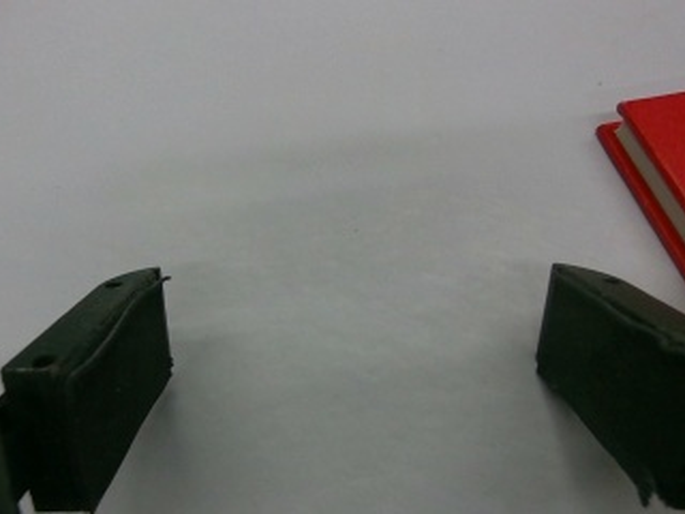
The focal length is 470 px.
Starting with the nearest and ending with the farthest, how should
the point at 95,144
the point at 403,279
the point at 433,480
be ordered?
the point at 433,480 → the point at 403,279 → the point at 95,144

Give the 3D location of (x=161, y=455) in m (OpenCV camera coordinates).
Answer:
(-0.038, 0.041, 0.094)

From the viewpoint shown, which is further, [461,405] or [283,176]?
[283,176]

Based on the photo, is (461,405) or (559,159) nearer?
(461,405)

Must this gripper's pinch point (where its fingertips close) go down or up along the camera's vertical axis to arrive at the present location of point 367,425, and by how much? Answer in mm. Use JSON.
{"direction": "down", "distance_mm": 27}

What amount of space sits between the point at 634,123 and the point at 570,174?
1.8cm

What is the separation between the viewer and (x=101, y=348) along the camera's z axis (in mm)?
65

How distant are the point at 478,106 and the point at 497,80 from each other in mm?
13

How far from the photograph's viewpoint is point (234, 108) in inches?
5.56

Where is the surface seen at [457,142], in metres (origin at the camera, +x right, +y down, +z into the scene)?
(0.032, -0.032, 0.132)

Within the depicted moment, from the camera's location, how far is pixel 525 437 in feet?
0.31

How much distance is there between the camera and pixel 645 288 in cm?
11.0

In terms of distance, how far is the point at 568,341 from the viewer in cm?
8.1

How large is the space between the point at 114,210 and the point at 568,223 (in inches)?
4.68

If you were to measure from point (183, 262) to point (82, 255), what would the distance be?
0.090 feet

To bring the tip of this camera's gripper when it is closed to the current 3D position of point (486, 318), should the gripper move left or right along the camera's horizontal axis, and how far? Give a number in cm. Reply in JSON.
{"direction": "right", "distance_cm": 2.9}

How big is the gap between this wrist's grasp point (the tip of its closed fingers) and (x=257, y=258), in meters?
0.03

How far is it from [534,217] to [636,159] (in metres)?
0.03

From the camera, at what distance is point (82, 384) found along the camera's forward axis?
5.9cm

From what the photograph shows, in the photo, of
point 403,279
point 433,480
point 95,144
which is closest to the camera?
point 433,480

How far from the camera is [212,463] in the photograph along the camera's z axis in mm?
93

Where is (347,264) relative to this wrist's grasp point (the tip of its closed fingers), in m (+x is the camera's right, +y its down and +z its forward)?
(-0.002, -0.006, 0.001)

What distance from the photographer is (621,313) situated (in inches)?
2.82

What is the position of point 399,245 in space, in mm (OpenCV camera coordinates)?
(14, -3, 117)

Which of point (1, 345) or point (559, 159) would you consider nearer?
point (1, 345)

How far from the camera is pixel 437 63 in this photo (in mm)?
147

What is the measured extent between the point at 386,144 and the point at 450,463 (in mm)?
83
